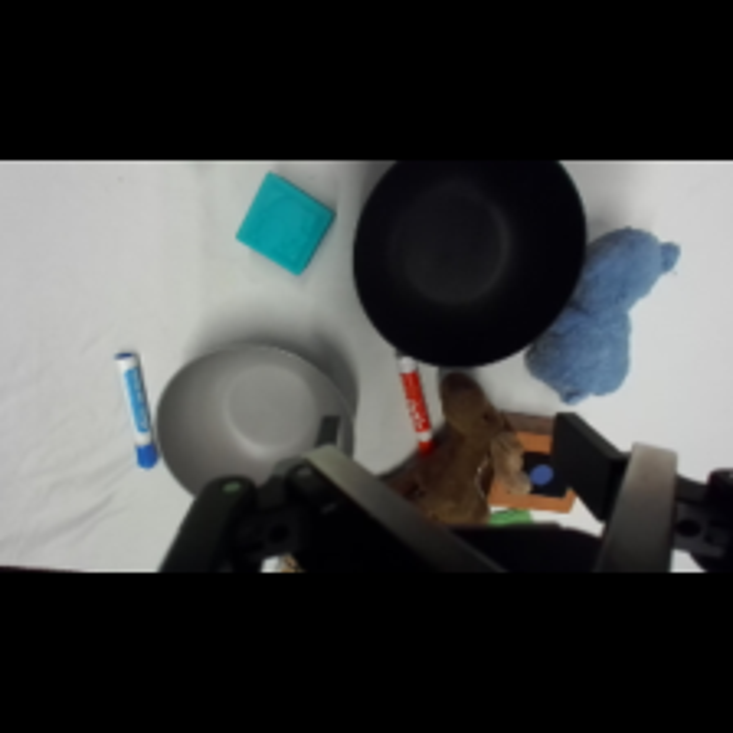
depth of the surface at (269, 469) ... 16.3 in
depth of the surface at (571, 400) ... 14.4 in
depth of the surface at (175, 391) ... 13.6 in
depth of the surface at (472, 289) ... 14.4 in
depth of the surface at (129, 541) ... 18.0 in
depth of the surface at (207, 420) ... 15.4 in
